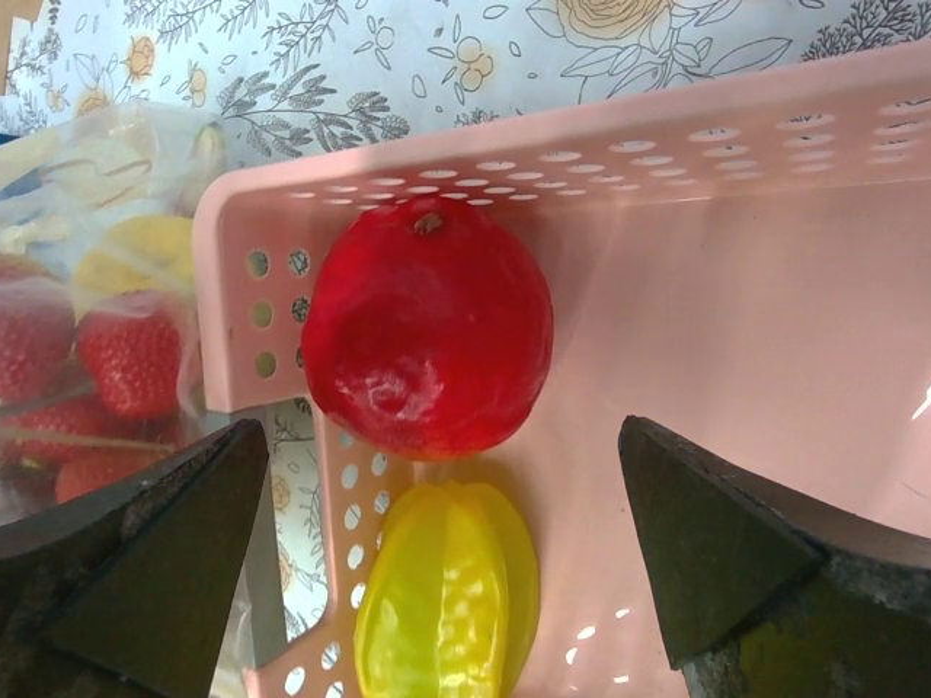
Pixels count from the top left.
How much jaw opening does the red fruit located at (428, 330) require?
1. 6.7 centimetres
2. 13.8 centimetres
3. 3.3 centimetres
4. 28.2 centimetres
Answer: 1
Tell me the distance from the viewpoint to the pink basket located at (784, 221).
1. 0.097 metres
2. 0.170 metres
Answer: 2
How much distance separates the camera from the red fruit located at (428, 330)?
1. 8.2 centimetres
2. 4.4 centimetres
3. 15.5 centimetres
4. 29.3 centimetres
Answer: 3
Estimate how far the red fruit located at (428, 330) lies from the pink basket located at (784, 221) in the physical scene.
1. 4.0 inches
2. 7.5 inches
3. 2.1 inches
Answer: 1
